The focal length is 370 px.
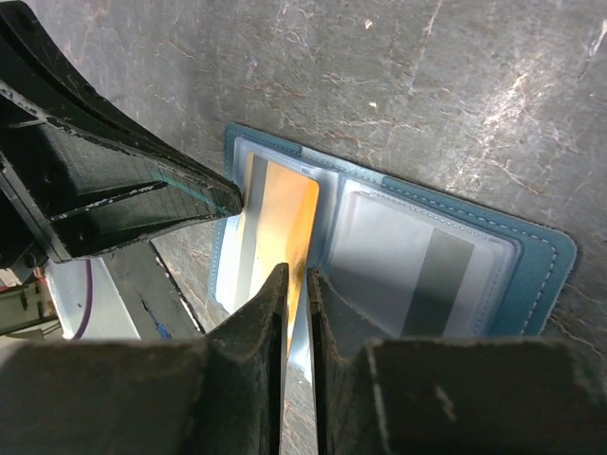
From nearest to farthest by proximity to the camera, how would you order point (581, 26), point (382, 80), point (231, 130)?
1. point (581, 26)
2. point (382, 80)
3. point (231, 130)

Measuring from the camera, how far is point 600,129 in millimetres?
84

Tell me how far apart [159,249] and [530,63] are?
0.277 meters

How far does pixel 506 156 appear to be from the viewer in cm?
10.0

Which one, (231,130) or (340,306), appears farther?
(231,130)

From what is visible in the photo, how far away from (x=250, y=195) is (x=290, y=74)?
0.193 ft

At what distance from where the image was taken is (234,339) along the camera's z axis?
3.05 inches

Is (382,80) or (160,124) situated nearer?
(382,80)

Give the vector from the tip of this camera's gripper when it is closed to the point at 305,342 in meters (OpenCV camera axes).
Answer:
(0.004, 0.034, 0.019)

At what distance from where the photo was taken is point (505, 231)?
10.1 centimetres

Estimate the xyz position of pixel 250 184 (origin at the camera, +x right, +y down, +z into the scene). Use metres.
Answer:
(-0.025, -0.021, 0.180)

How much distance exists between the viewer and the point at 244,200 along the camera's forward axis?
0.611 ft

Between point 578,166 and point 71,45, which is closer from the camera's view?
point 578,166

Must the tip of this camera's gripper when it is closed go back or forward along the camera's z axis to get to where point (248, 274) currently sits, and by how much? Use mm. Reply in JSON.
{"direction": "forward", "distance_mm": 47}

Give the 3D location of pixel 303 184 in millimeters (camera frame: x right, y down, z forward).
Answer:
(1, -18, 149)

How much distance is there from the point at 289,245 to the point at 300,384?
0.078 meters

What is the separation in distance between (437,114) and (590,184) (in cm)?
4.4

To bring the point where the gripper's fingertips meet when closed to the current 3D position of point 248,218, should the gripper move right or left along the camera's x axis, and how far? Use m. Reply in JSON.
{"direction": "left", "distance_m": 0.024}

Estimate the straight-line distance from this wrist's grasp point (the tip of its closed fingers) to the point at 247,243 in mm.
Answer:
51

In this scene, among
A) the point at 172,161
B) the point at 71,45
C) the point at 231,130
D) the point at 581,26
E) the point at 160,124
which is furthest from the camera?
the point at 71,45

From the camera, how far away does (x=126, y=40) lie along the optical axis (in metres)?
0.274

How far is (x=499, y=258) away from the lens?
4.03 inches

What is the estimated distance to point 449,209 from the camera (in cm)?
11.2

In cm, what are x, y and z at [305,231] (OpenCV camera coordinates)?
(0.2, 0.1, 15.1)

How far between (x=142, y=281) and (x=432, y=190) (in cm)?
29.6

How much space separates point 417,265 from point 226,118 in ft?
0.423

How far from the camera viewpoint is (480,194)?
107mm
